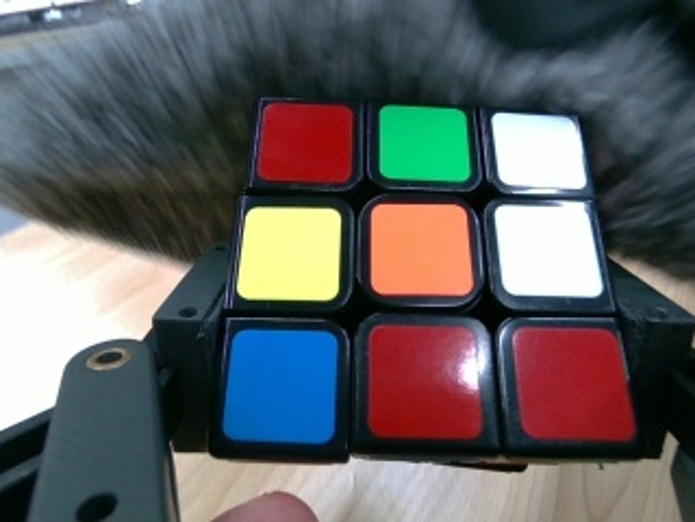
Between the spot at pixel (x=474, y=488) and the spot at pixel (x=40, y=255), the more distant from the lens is the spot at pixel (x=40, y=255).
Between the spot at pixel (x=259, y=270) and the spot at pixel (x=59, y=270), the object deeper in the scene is the spot at pixel (x=59, y=270).
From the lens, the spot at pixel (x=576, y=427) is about 67 millimeters away.
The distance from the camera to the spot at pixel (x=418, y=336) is 74 millimeters.
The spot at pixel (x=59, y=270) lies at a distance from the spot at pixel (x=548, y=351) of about 363 millimeters.
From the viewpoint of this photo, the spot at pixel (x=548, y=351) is 71 millimeters away.
